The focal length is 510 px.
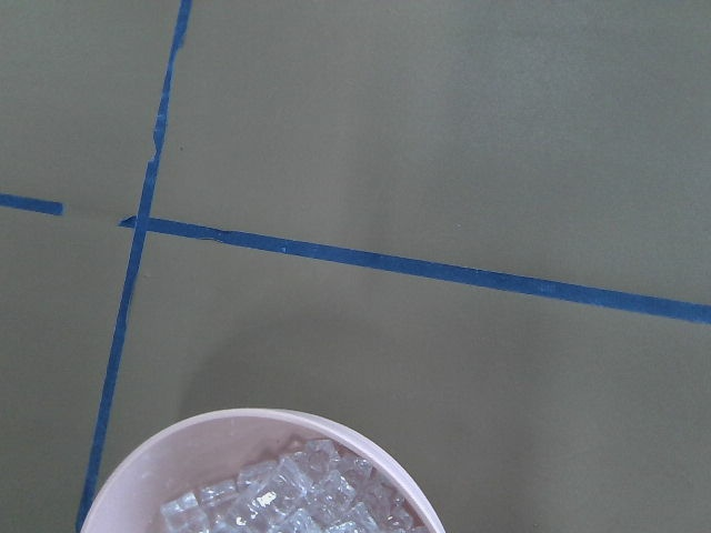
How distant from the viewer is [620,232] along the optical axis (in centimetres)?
29.7

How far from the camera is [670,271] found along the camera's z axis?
290 mm

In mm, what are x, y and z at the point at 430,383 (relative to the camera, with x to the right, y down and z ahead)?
(45, 73, 316)

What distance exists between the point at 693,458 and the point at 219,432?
0.258 meters

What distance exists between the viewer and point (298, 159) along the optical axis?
35.0 cm

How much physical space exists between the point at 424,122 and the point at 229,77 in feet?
0.481

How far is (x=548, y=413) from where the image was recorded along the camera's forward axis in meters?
0.299

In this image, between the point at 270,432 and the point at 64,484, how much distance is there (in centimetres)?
18.3

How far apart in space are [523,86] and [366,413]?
22.7cm

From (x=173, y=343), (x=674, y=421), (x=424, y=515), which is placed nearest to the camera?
(x=424, y=515)

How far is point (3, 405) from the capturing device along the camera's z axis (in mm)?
394

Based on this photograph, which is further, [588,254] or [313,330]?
[313,330]

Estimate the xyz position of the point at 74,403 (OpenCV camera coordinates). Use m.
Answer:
(-0.208, 0.103, 0.378)

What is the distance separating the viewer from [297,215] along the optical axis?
34.6 centimetres

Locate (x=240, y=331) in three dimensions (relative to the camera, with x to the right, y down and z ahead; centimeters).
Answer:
(-7.9, 4.5, 35.0)

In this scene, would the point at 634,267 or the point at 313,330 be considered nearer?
the point at 634,267

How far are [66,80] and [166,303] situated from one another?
20.1 centimetres

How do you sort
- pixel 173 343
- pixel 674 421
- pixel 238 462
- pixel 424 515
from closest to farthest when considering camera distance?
pixel 424 515, pixel 674 421, pixel 238 462, pixel 173 343

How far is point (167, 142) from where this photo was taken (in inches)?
14.80

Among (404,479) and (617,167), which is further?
(617,167)

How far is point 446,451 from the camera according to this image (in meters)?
0.311

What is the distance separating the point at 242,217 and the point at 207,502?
18.2 cm

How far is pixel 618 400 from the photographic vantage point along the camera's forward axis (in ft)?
0.954
